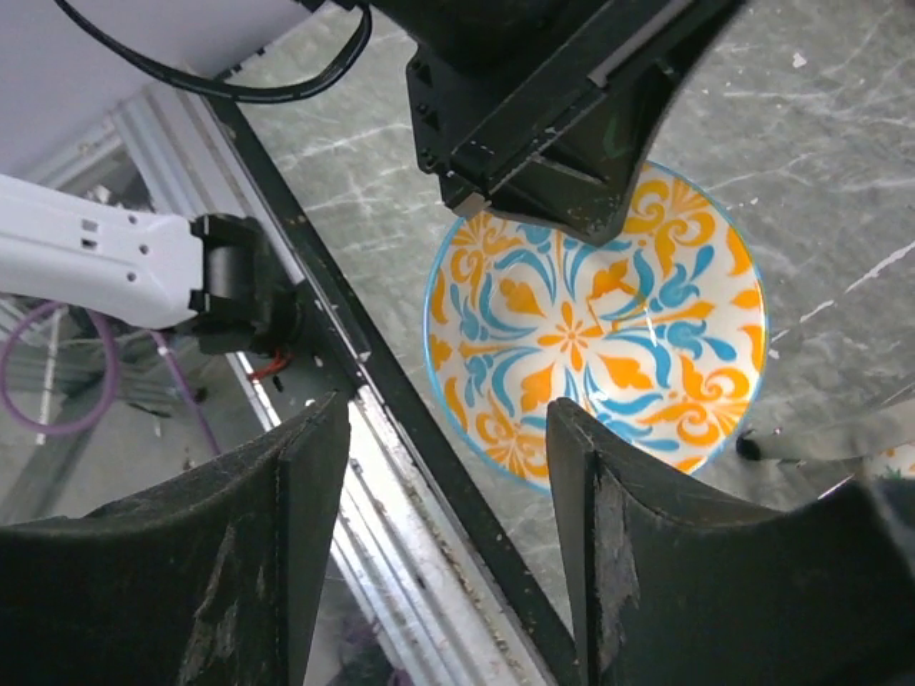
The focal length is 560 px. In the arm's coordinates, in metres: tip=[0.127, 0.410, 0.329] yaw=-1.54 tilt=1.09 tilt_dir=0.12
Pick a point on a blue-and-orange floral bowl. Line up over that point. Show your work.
Blue-and-orange floral bowl: at (639, 327)
Where the gripper would land: (483, 416)
Gap right in the picture ≈ 0.061 m
Gap up in the picture ≈ 0.039 m
Picture right, in the arm's axes = (cos(yaw), sin(yaw)) = (cos(-1.54), sin(-1.54)) = (0.031, -1.000)
Picture up, in the arm's axes = (-sin(yaw), cos(yaw)) = (1.000, 0.031)
Move = gap right × picture right + gap up × picture up = 0.061 × (0.031, -1.000) + 0.039 × (1.000, 0.031) = (0.041, -0.060) m
New position = tip + move = (0.127, 0.410) + (0.041, -0.060) = (0.168, 0.350) m
Length of the move = √(0.041² + (-0.060)²) = 0.073 m
Lined up already (within 0.02 m)? 0.073 ≥ 0.02, so no
